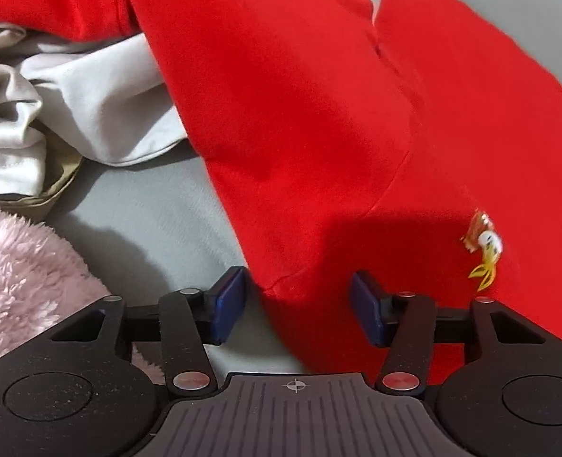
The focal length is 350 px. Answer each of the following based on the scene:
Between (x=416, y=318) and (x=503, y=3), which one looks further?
(x=503, y=3)

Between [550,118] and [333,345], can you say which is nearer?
[333,345]

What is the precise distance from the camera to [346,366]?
0.516ft

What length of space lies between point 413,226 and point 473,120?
0.570ft

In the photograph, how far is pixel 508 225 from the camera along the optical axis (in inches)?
9.44

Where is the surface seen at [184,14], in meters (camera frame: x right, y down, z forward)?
(-0.041, -0.086, 0.120)

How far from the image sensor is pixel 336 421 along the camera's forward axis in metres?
0.05

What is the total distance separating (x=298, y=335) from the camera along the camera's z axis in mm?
157

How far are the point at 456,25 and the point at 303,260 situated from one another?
1.205ft

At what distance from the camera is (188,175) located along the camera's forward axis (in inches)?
6.26

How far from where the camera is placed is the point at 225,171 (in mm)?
153

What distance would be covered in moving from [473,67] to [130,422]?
40.8 centimetres

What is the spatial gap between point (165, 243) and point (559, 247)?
33.3cm

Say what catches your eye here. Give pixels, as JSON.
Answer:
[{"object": "crumpled white garment", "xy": [7, 107]}]

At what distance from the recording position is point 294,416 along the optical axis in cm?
5.6

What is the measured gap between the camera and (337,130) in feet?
0.50

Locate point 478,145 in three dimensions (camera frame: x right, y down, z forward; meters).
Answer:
(0.171, -0.069, 0.265)

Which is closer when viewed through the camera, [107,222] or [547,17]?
[107,222]
